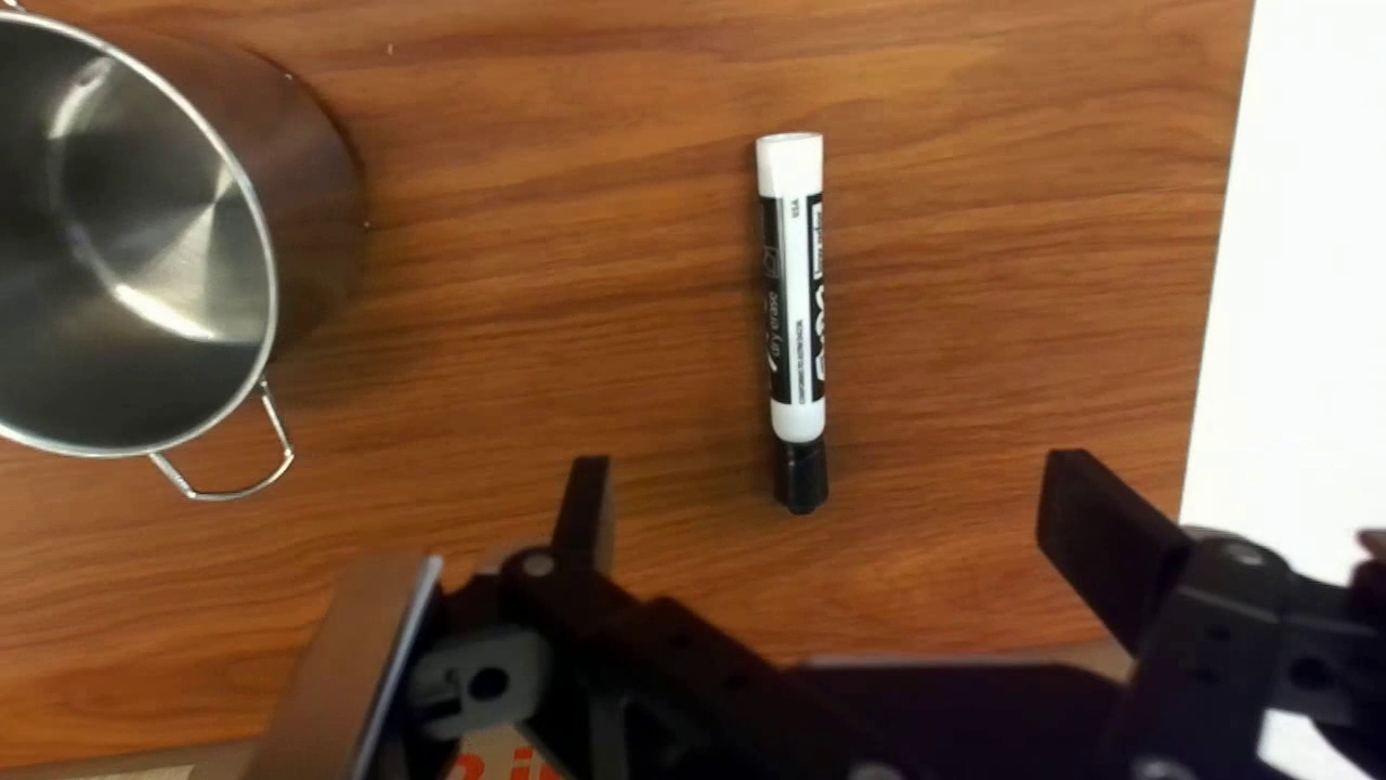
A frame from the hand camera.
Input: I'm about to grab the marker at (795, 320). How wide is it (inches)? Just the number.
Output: 0.7
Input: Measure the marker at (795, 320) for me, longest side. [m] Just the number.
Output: 0.125
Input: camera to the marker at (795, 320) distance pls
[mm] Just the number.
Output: 246
